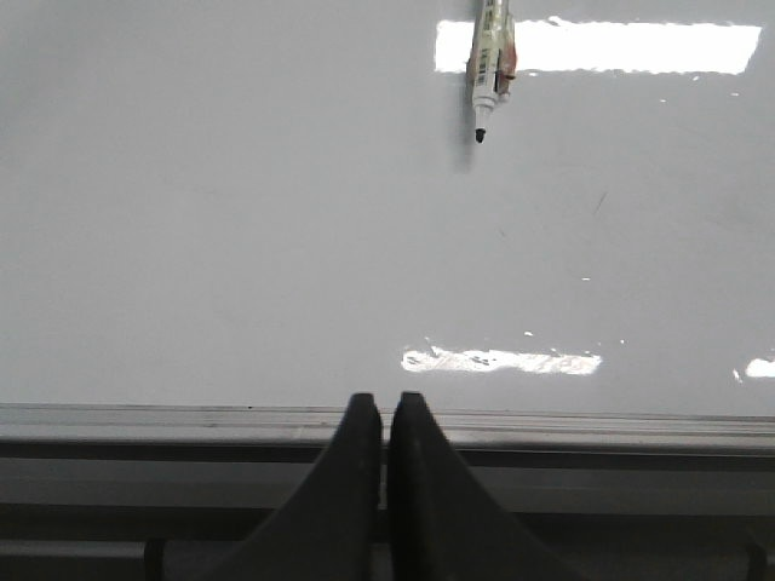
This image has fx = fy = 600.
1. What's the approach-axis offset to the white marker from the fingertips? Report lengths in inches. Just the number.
11.1
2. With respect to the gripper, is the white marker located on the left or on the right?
right
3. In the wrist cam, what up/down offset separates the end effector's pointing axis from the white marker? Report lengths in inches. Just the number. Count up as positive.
2.6
